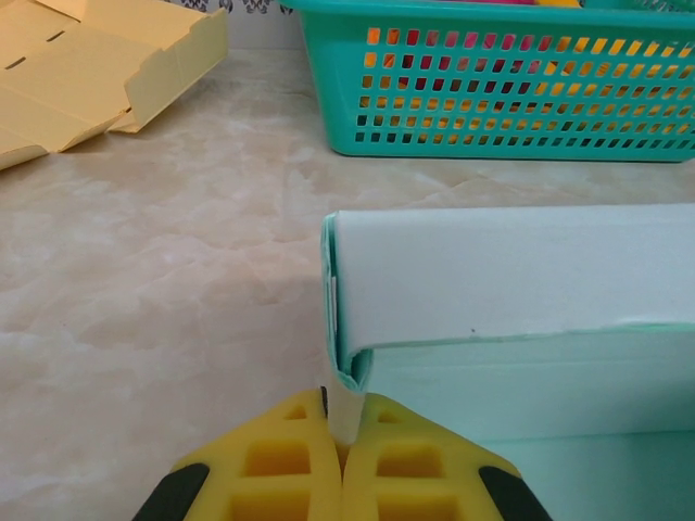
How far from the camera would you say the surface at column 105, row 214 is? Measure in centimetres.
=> 24.3 cm
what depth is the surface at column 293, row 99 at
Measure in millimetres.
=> 366 mm
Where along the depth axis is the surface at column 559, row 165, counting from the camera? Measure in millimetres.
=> 310 mm
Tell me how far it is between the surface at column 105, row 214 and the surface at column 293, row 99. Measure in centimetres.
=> 19.2 cm
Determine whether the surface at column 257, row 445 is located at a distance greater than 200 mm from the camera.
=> nope
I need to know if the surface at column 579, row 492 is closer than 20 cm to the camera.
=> yep
